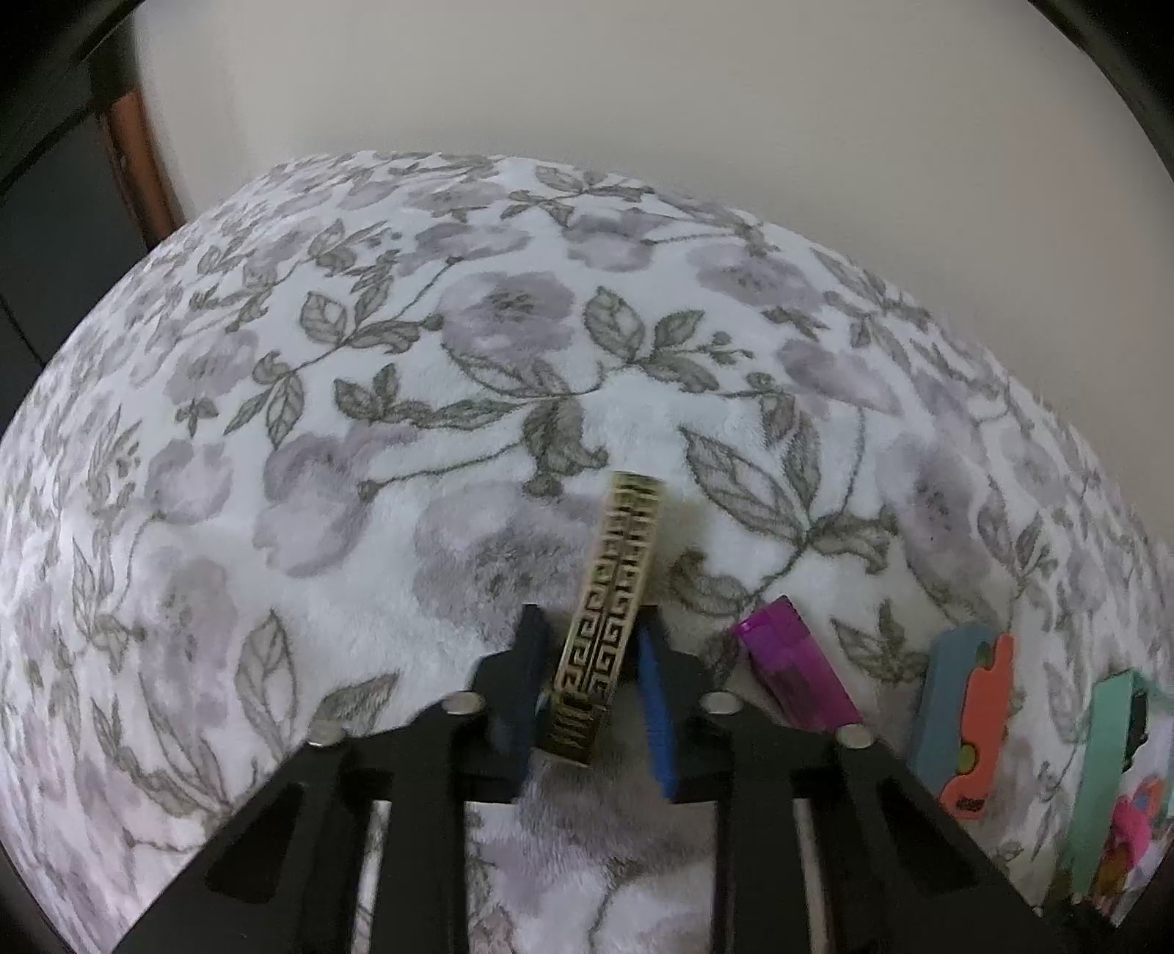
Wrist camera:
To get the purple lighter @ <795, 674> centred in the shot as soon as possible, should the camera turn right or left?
Right.
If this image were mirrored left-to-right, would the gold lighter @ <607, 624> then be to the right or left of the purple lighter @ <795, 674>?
Right.
